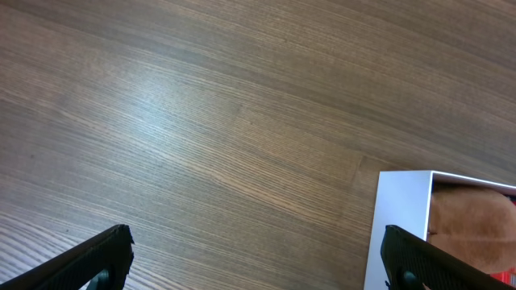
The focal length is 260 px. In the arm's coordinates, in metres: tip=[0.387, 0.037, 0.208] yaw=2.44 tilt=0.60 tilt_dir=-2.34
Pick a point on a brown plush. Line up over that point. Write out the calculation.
Brown plush: pixel (472, 226)
Going straight down, the gripper lands at: (248, 198)
Offset right in the picture: about 0.211 m
Offset up in the picture: about -0.019 m
Picture right, in the arm's axes = (cos(yaw), sin(yaw)) = (cos(2.44), sin(2.44)) = (-0.764, 0.645)
Picture up, in the arm's axes = (-sin(yaw), cos(yaw)) = (-0.645, -0.764)
Move = offset right * picture right + offset up * picture up = 0.211 * (-0.764, 0.645) + (-0.019) * (-0.645, -0.764) = (-0.149, 0.151) m
Target = tip + move = (0.387, 0.037) + (-0.149, 0.151) = (0.238, 0.188) m
Length of the move = sqrt((-0.149)^2 + 0.151^2) = 0.212 m
Lined up already (within 0.02 m)? 0.212 >= 0.02, so no
